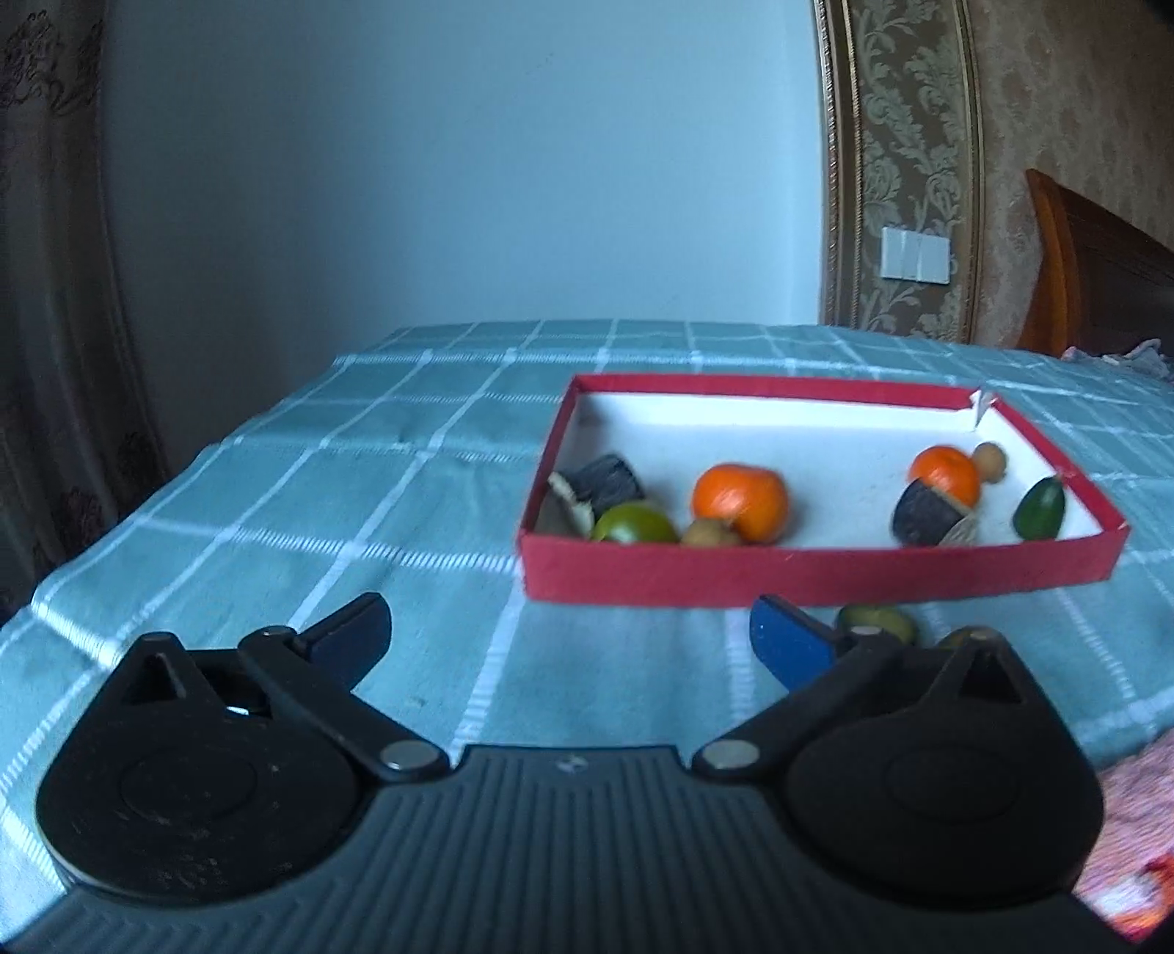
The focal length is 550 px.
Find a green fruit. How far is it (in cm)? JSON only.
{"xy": [633, 521], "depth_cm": 21.6}
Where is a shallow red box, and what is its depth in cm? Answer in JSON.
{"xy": [841, 442], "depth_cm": 33.0}
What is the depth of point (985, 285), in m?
0.885
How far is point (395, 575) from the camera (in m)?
0.237
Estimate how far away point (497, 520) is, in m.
0.277
